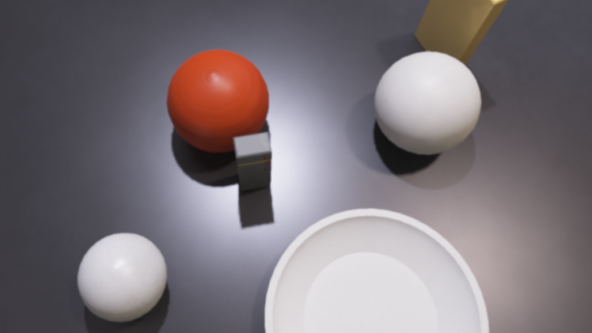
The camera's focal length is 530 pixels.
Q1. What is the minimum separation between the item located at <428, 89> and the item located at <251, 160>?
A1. 6 cm.

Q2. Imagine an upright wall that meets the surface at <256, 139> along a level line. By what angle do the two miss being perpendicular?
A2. 1 degree.

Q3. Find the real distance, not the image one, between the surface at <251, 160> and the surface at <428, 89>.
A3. 10 cm.

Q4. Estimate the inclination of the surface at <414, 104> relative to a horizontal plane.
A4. 38 degrees.

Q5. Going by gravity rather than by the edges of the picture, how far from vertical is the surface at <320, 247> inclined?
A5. 51 degrees.

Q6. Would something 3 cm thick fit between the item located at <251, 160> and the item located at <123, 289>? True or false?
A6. True.

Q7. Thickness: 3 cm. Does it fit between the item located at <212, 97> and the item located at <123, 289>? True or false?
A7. True.

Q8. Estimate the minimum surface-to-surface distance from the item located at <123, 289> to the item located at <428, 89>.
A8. 14 cm.

